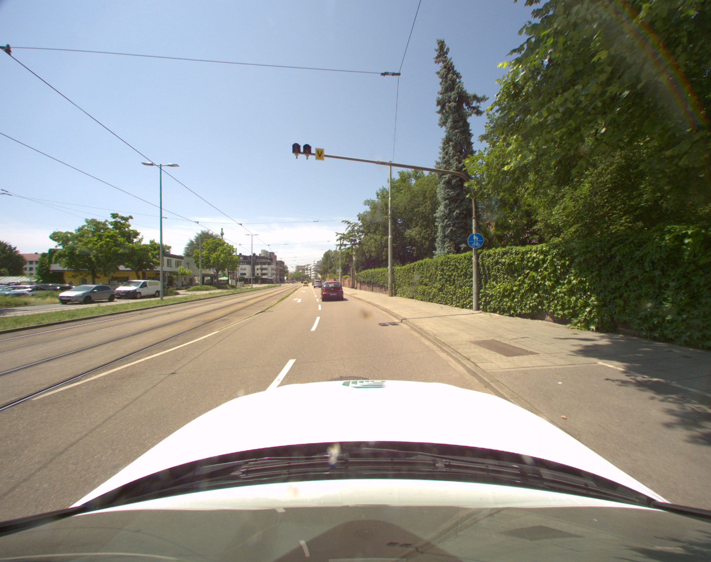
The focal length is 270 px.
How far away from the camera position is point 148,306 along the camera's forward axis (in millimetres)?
16116

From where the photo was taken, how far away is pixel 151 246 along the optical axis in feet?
116

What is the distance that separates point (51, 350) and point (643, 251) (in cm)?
1307

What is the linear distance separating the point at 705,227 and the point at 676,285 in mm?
1061

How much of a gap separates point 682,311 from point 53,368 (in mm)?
11520

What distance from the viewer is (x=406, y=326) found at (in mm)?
8487

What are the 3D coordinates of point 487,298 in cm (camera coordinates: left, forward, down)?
(-484, 1010, 71)

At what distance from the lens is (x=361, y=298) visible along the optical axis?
19.8m

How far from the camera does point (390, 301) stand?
54.8ft

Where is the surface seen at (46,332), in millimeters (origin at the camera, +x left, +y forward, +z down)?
(10230, 8676, 1708)

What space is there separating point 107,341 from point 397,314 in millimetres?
8973

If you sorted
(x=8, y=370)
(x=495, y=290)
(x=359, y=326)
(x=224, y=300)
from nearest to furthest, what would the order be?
1. (x=8, y=370)
2. (x=359, y=326)
3. (x=495, y=290)
4. (x=224, y=300)

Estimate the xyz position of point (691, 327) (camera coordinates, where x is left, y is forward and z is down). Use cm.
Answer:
(-584, 469, 83)

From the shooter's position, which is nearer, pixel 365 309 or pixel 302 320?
pixel 302 320

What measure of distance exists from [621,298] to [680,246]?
141cm

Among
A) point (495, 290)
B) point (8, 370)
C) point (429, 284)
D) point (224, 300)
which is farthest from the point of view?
point (224, 300)

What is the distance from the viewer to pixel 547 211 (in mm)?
16838

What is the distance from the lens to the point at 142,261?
32.0 metres

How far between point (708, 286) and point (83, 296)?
32.2 meters

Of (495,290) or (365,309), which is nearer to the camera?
(495,290)

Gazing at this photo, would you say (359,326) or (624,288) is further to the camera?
(359,326)

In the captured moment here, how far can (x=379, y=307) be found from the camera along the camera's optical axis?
534 inches

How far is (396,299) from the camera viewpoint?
58.3 feet
